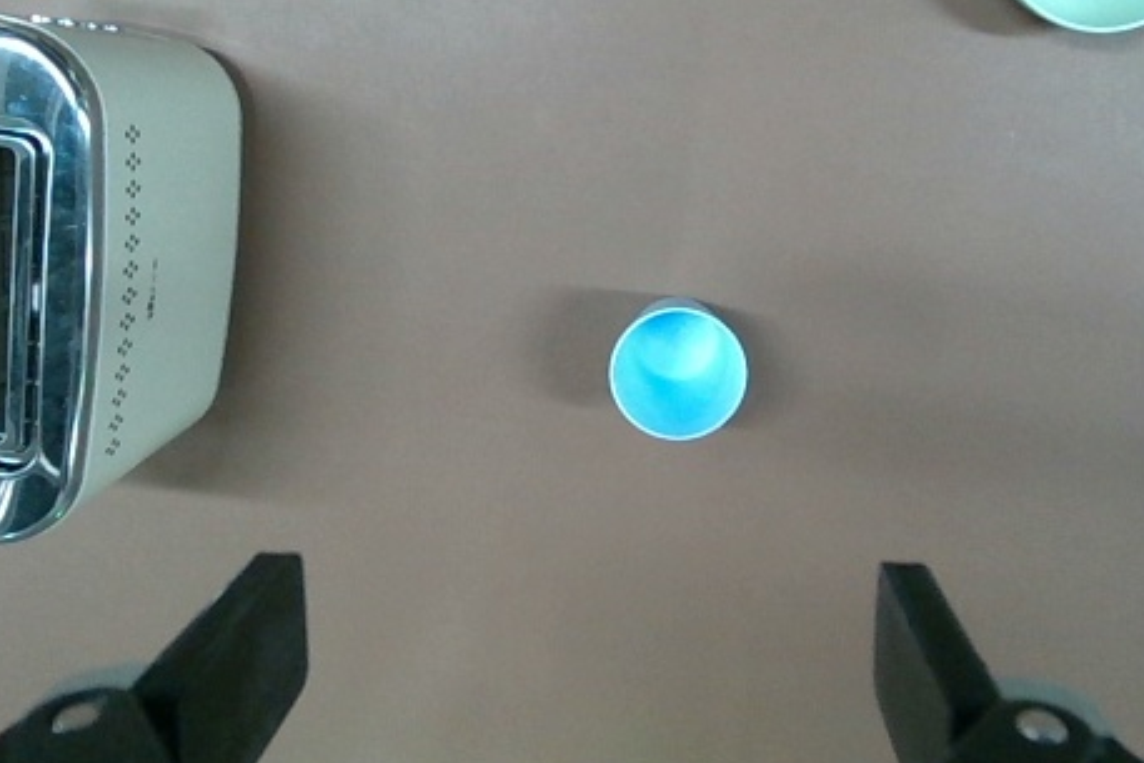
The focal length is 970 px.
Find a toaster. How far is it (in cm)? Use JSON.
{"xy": [53, 156], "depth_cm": 43.5}
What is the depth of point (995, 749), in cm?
10.1
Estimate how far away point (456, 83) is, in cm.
60.4
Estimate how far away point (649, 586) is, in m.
0.657
